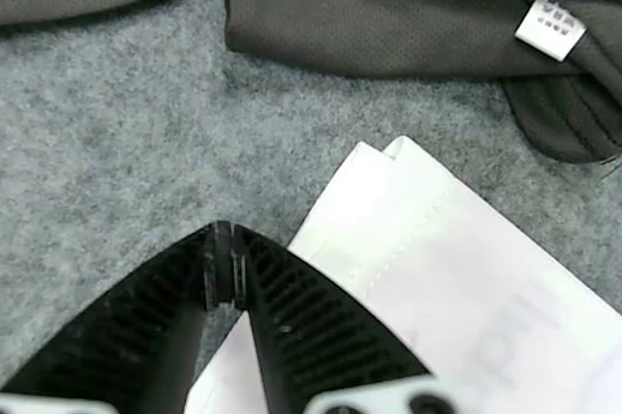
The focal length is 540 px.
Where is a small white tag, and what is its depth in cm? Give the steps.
Location: (551, 28)
Edges: (528, 13), (577, 43)
Span in pixels = √((577 − 528)² + (43 − 13)²) = 57 px
Real span ≈ 1.4 cm
Distance = focal length × real span ÷ span in pixels = 540 × 1.4 ÷ 57 = 13.3 cm
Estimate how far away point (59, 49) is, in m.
0.15
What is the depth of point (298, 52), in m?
0.14
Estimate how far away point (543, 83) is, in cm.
15.9
